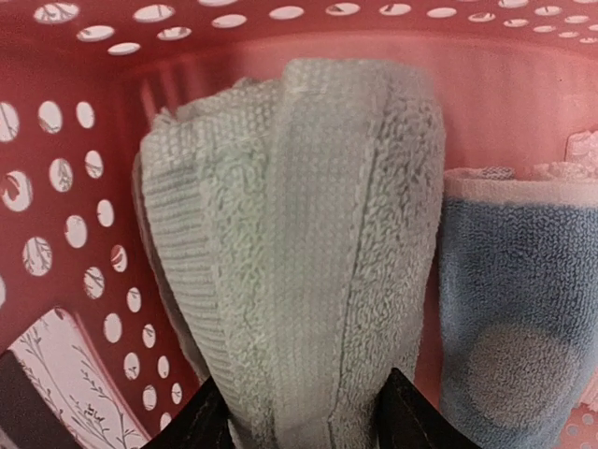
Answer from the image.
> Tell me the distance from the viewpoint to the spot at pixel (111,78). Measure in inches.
3.3 in
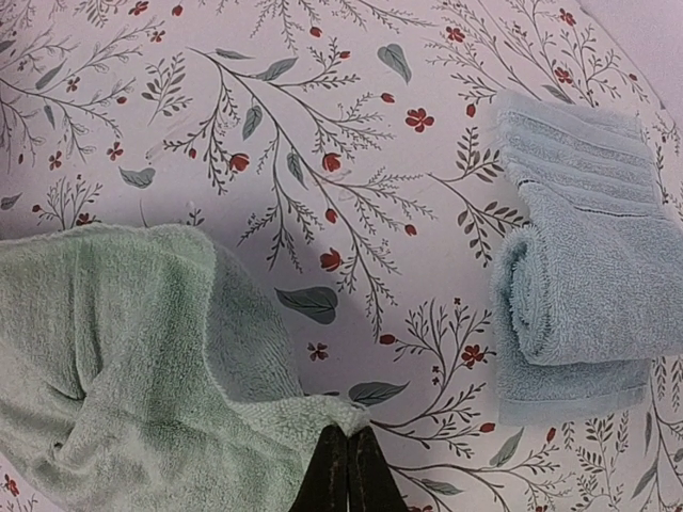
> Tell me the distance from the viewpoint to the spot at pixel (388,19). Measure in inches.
8.5 in
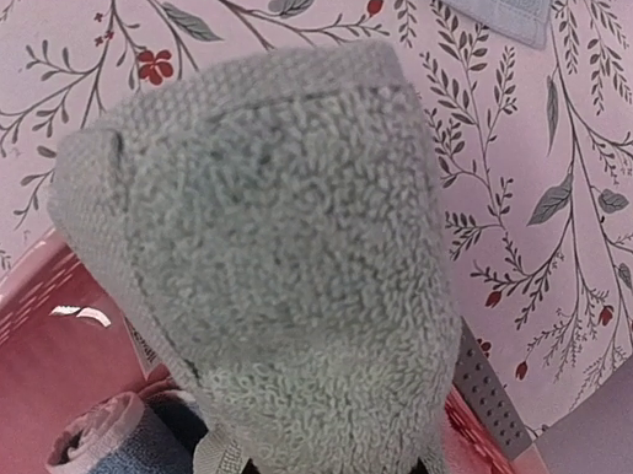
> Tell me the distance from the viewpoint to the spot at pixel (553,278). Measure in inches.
8.2 in
